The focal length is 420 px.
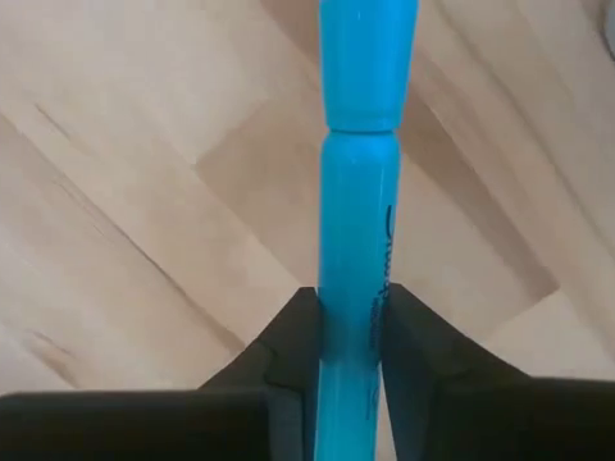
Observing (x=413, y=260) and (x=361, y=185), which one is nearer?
(x=361, y=185)

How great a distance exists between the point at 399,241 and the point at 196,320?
10.7cm

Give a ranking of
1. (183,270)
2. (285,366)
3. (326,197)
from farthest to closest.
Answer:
(183,270)
(326,197)
(285,366)

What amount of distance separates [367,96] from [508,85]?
0.11 meters

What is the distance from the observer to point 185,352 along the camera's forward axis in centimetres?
21.4

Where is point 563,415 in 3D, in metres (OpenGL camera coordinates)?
(0.023, -0.017, -0.037)

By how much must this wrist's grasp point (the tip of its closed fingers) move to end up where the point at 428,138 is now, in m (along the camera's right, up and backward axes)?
(0.040, 0.057, -0.063)

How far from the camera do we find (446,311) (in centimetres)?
19.9

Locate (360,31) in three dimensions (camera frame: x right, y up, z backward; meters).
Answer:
(0.010, 0.036, -0.076)

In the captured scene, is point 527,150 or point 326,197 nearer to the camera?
point 326,197

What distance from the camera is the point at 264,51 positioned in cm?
16.4

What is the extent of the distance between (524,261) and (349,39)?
0.15m

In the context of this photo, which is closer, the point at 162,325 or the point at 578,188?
the point at 578,188

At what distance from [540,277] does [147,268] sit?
7.24 inches

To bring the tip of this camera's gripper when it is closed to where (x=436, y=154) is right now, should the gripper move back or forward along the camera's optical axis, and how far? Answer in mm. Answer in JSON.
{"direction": "forward", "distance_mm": 65}

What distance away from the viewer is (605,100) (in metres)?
0.16

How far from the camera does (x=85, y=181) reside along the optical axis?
0.18 meters

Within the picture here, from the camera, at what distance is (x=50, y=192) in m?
0.19

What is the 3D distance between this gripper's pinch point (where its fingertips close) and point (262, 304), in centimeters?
10.0

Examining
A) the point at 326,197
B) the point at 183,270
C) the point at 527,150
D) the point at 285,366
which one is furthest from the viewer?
the point at 183,270

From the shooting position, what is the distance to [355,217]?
3.36 inches

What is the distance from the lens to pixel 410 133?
0.17 m

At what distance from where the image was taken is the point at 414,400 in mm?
72

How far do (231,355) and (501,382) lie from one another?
173 mm

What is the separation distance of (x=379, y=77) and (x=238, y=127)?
0.347 ft

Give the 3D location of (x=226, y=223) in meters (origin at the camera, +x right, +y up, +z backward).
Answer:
(-0.037, 0.003, -0.189)

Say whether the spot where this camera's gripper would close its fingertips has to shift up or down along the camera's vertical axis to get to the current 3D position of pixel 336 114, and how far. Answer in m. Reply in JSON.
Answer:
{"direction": "up", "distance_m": 0.042}
